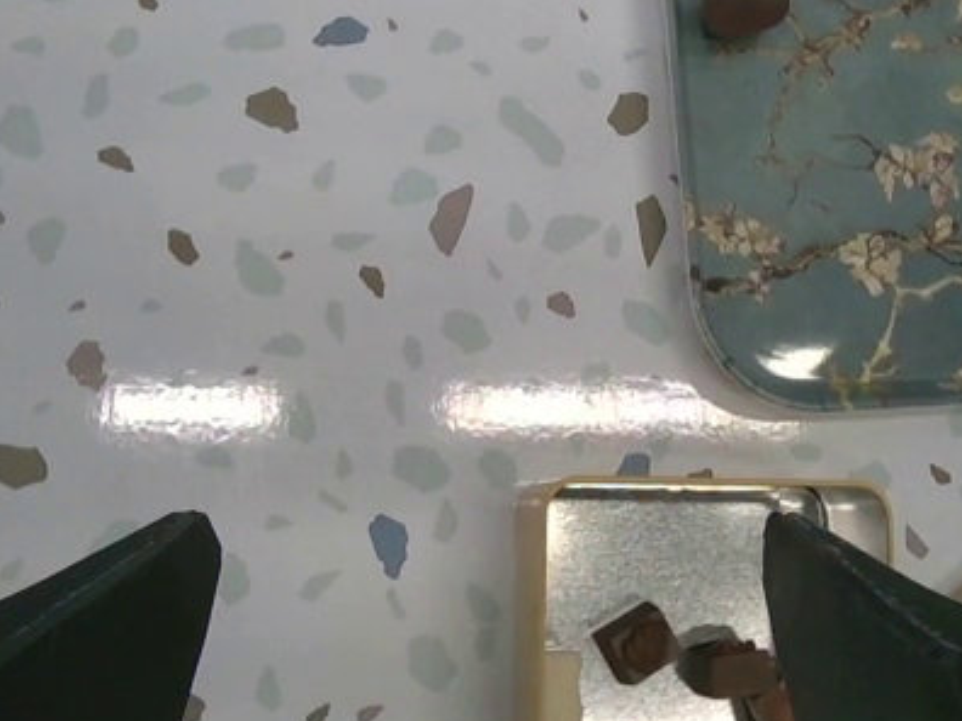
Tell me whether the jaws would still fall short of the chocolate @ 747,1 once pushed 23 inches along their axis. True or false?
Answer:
false
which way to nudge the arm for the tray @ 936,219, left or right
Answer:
right
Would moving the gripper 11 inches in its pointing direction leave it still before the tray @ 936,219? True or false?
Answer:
false
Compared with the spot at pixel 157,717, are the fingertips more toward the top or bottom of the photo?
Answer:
top
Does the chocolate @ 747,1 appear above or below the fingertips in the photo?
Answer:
above
